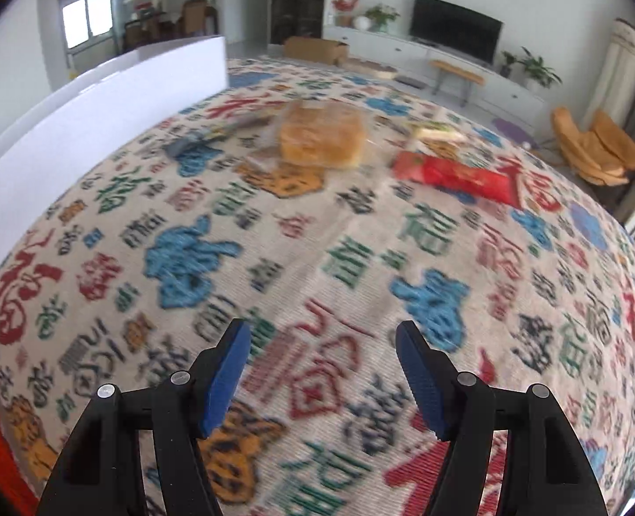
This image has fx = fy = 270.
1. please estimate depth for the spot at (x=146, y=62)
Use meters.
0.228 meters
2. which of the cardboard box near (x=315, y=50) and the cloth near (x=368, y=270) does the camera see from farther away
the cardboard box
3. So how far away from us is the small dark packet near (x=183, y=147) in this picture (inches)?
9.6 inches
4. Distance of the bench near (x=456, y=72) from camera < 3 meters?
yes
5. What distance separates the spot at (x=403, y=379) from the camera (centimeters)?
13.9 centimeters
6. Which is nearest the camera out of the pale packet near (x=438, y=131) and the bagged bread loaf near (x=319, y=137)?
the bagged bread loaf
